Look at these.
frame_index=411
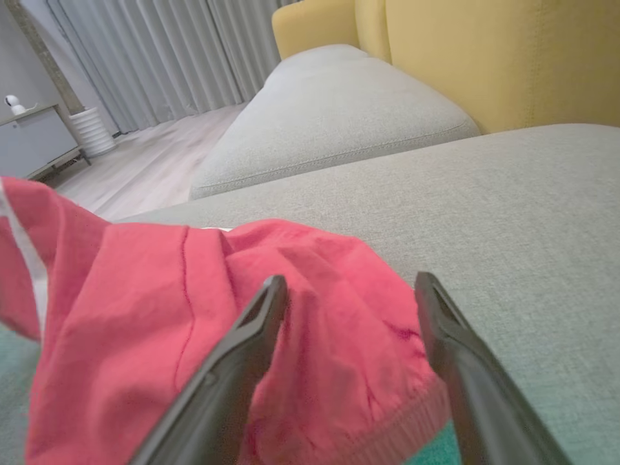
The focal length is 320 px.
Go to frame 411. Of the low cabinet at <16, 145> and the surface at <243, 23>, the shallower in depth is the low cabinet at <16, 145>.
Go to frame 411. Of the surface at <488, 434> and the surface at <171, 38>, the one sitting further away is the surface at <171, 38>.
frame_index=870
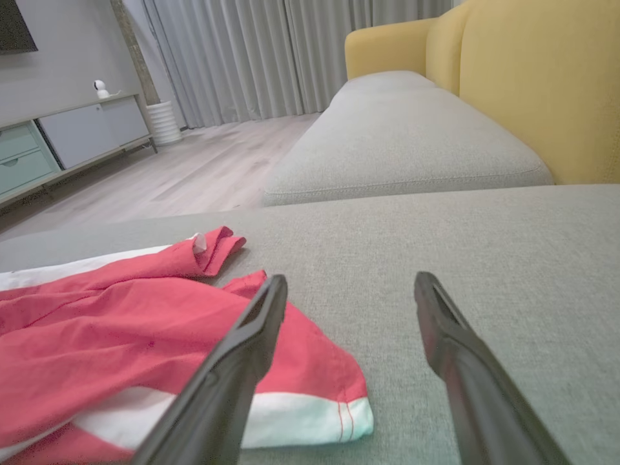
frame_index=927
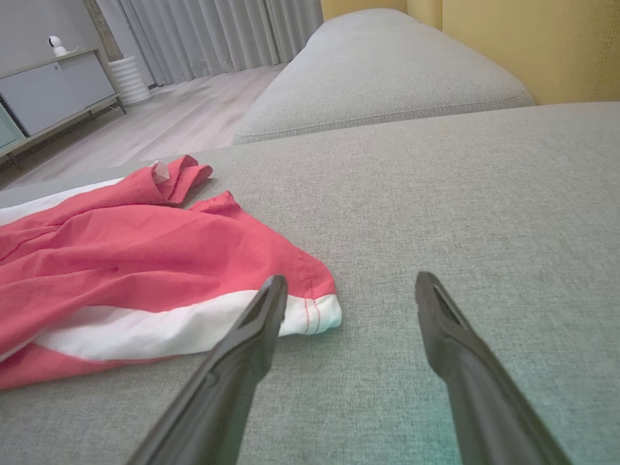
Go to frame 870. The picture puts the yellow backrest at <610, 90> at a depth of 0.4m.
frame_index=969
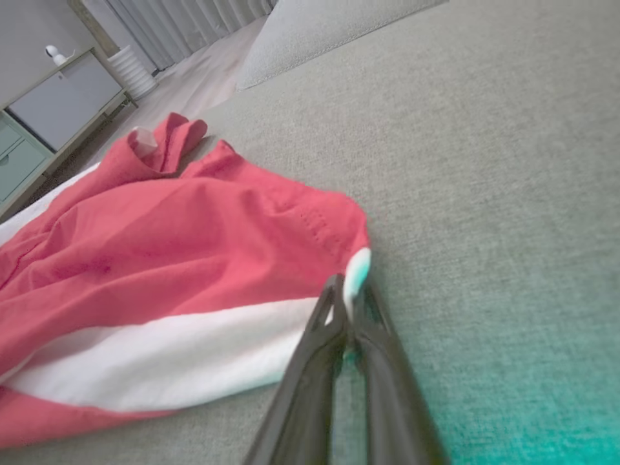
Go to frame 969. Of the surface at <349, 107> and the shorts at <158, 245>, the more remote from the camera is the surface at <349, 107>.
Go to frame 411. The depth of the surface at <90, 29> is 3.3m.
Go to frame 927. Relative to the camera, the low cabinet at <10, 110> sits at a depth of 2.0m.
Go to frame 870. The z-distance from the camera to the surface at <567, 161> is 0.5m.
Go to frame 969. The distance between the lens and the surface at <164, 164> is 0.2m.
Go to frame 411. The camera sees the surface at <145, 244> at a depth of 0.2m.
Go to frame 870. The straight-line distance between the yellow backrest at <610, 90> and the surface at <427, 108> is 0.5m.
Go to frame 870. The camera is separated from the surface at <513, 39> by 0.7m.
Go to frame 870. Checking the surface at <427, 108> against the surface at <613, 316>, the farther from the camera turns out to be the surface at <427, 108>.
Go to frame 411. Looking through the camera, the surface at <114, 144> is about 3.2m away.
